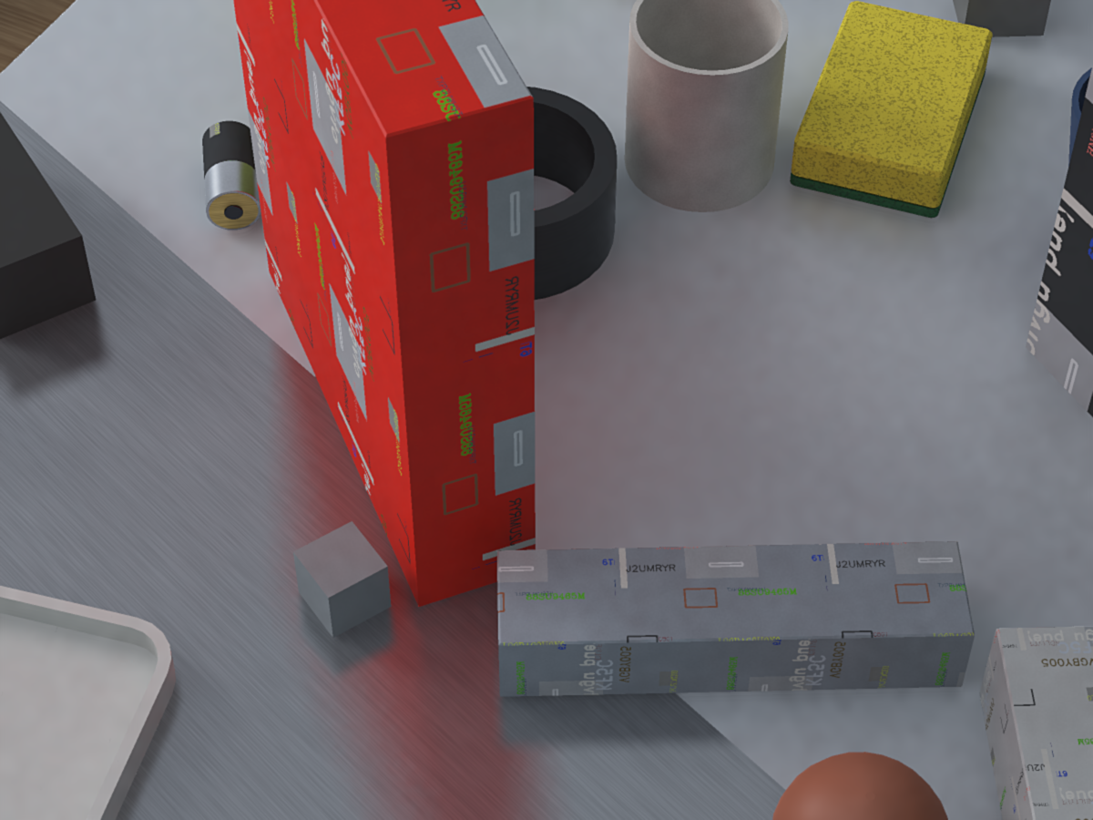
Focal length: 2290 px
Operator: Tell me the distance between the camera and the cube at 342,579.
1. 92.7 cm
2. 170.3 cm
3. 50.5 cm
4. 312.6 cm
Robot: 1.
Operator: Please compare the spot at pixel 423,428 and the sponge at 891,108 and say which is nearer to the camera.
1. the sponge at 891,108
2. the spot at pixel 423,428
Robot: 2.
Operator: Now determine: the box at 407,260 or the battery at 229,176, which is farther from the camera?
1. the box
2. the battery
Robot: 2.
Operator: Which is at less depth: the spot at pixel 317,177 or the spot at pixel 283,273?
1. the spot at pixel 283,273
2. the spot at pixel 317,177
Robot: 2.
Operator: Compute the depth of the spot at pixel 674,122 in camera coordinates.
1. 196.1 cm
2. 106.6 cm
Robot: 2.
